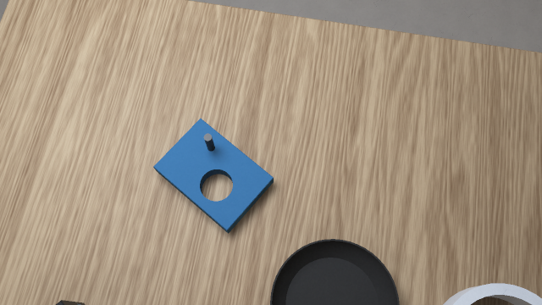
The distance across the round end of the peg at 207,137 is 0.006 m.
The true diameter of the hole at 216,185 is 0.026 m.
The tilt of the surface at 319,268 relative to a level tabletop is 0°.
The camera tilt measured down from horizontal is 71°.
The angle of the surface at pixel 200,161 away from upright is 90°.
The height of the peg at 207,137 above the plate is 0.024 m.
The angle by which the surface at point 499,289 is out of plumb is 90°.
